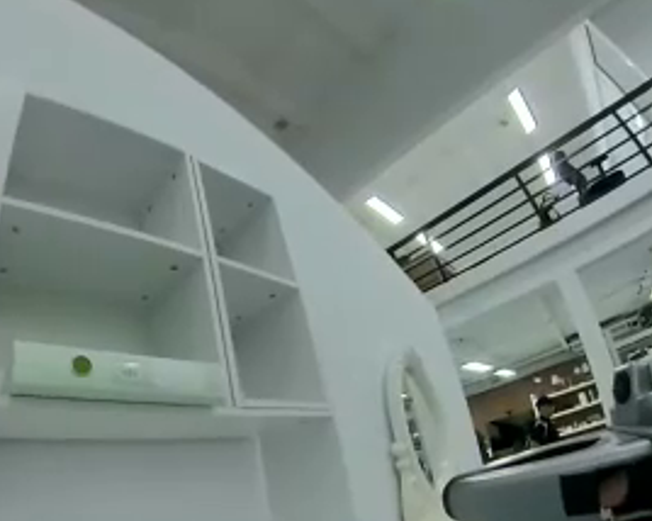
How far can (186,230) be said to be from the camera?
0.786 meters

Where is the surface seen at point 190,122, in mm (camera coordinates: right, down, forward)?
(-554, -634, 1576)

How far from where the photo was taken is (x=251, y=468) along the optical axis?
2.669ft

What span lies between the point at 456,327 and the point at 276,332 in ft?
12.826

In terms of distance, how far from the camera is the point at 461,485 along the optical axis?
175 millimetres

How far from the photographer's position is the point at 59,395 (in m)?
0.343

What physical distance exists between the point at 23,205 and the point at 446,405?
7.141 feet

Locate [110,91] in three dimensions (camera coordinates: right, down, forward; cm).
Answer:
(-77.0, -71.3, 126.7)

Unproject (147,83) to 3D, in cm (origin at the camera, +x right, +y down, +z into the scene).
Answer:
(-72.6, -83.4, 150.8)

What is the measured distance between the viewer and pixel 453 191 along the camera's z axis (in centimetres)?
527.3

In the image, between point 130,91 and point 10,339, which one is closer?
point 10,339

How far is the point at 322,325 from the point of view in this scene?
1.427 metres

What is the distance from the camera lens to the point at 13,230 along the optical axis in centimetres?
46.5

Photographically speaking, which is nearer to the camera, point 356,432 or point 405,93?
point 356,432

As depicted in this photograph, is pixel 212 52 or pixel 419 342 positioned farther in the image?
pixel 212 52

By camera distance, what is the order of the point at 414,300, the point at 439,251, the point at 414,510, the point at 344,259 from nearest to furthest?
the point at 414,510 < the point at 344,259 < the point at 414,300 < the point at 439,251

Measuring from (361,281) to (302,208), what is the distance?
469mm

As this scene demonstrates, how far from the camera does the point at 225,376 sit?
59.3 cm

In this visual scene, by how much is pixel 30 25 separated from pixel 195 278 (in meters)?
1.452

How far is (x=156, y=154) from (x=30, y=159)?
303mm

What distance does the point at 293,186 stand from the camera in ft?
6.494

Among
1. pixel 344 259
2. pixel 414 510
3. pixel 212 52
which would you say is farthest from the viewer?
pixel 212 52

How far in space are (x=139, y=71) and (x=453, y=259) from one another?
4052 mm
